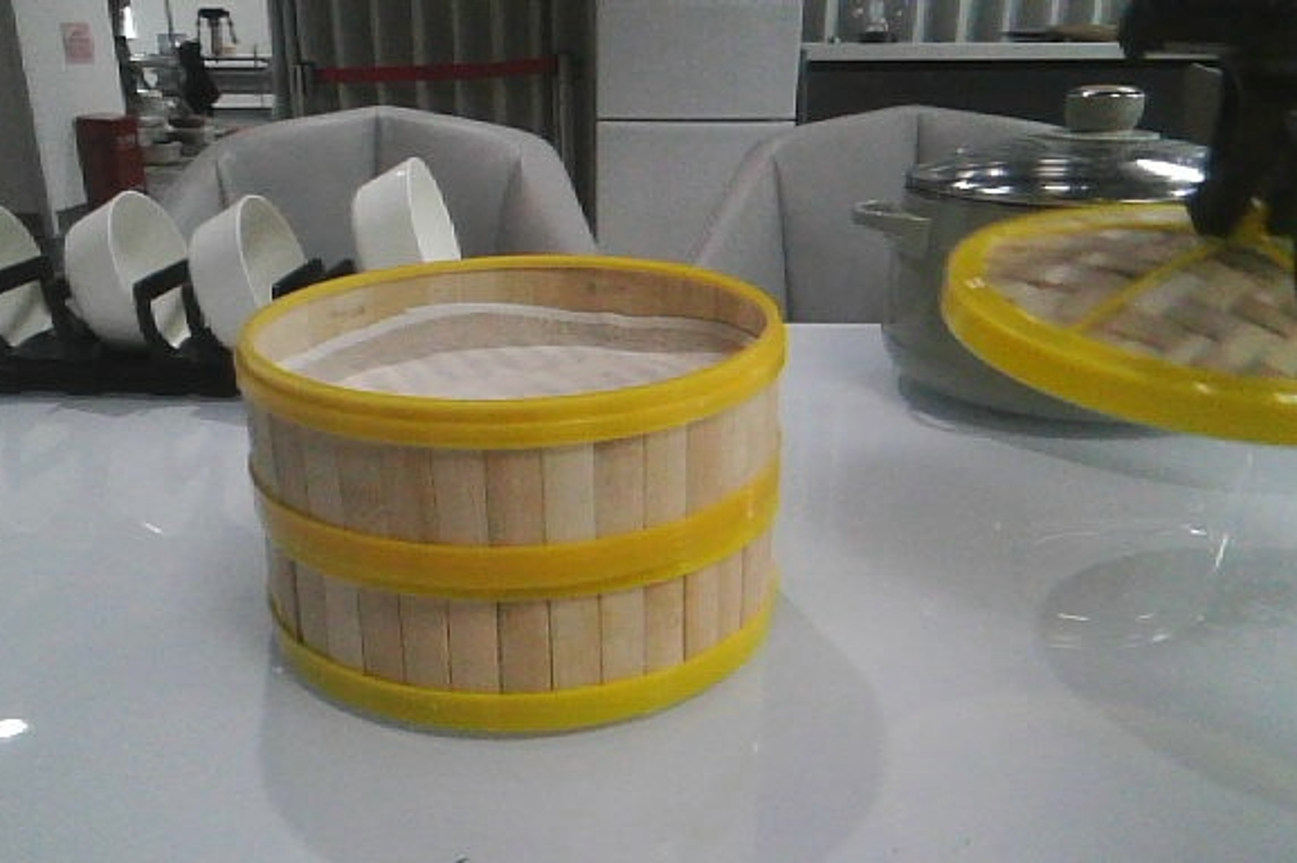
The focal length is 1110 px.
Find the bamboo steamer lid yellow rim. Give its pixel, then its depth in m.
(1120, 309), 0.423 m
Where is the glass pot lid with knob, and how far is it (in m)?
(1104, 151), 0.700 m
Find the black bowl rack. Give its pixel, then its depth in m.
(25, 333), 0.851 m
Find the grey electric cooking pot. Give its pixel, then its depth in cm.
(922, 340), 71.6 cm
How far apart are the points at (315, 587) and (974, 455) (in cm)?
43.0
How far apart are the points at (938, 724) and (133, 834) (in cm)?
28.3
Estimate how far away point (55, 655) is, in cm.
46.2
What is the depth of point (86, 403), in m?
0.768
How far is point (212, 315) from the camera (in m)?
0.743
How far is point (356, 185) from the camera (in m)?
1.105
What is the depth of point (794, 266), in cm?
108.3
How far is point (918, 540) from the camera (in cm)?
55.7
